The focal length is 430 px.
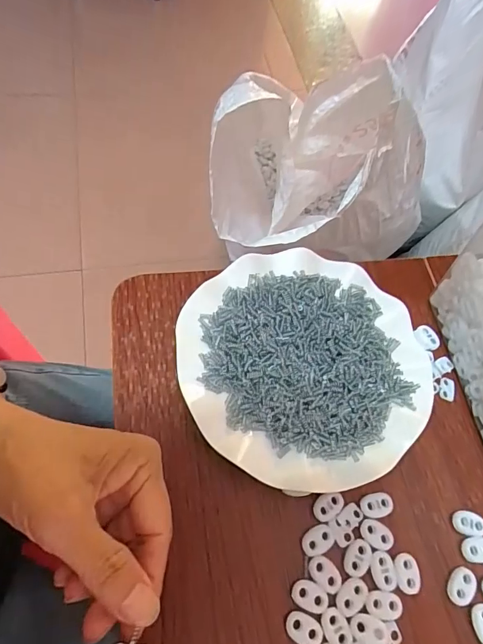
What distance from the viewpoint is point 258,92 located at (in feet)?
1.381

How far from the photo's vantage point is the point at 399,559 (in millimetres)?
279

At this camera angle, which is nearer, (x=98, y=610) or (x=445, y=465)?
(x=98, y=610)

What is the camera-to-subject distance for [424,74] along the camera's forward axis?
75.2 centimetres

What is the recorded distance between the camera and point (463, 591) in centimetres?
27.4

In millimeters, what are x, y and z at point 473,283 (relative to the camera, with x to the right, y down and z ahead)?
(179, -29, 328)

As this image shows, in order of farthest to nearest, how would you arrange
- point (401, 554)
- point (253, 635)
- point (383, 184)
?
point (383, 184), point (401, 554), point (253, 635)

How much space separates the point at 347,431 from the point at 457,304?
0.472 feet

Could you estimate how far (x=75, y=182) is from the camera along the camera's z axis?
1.455 metres

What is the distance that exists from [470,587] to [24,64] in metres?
1.375

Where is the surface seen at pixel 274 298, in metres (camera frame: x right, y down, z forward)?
(0.026, -0.019, 0.339)

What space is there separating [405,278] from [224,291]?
0.178 m

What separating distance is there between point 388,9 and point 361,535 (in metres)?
2.686

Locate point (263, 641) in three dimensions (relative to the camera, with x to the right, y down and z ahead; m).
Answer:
(0.013, 0.189, 0.252)

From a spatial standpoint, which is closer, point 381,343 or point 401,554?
point 401,554

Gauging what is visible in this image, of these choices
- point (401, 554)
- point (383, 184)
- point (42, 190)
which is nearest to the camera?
point (401, 554)

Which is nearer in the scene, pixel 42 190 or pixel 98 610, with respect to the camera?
pixel 98 610

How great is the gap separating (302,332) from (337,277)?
6.0 cm

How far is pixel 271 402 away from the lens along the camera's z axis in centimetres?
30.3

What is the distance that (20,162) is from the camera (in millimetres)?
1391

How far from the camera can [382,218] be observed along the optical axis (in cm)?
57.3

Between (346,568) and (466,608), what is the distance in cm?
8.0

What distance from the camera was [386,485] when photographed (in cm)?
29.7
